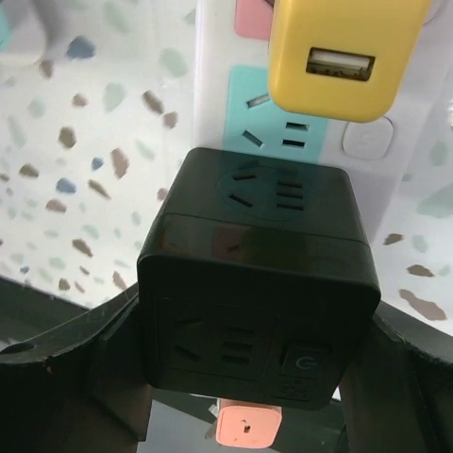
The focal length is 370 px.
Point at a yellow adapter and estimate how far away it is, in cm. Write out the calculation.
Pixel: (340, 52)
Edges: (270, 61), (408, 61)
Span in pixels = 408 - 270 = 138 px
Physical span ≈ 2.8 cm
Depth = focal length × physical span / span in pixels = 370 × 2.8 / 138 = 7.5 cm
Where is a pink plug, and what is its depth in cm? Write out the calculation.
Pixel: (247, 425)
Edges: (217, 421), (278, 430)
Span in pixels = √((278 - 217)² + (430 - 421)²) = 62 px
Physical span ≈ 2.8 cm
Depth = focal length × physical span / span in pixels = 370 × 2.8 / 62 = 16.7 cm
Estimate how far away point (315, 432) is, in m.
0.33
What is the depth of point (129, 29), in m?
0.18
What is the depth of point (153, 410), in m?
0.42
